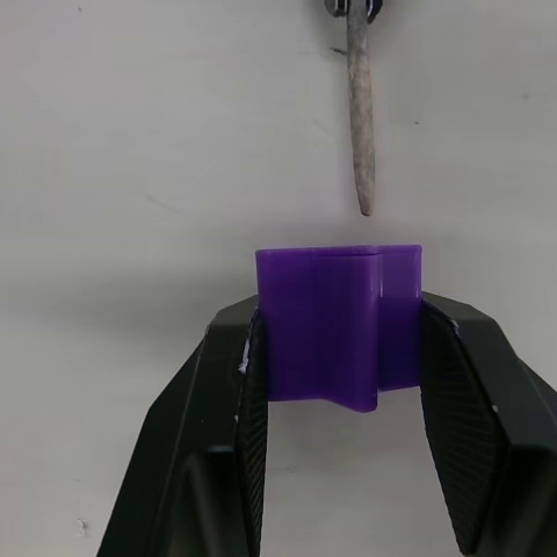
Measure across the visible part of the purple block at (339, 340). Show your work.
True span ~ 3.0 cm
Edges: (338, 247), (341, 405)
Span in pixels = sqrt((341 - 338)**2 + (405 - 247)**2) = 158 px
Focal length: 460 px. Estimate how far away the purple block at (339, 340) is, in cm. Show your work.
Depth = focal length * true span / span in pixels = 460 * 3.0 / 158 = 8.7 cm
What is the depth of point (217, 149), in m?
0.106
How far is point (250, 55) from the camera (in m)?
0.105
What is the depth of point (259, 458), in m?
0.075
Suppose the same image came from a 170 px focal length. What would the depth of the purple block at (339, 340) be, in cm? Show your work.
Depth = focal length * true span / span in pixels = 170 * 3.0 / 158 = 3.2 cm
